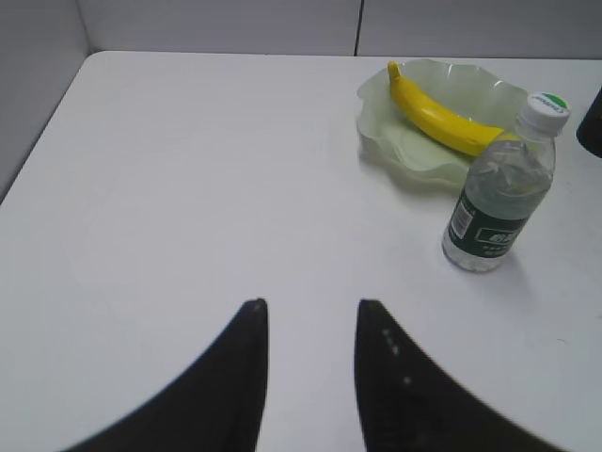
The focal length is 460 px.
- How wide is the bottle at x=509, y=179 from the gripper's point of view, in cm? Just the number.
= 5.9
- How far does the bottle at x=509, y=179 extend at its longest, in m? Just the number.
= 0.167
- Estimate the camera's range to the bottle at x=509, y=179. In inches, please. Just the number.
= 14.0
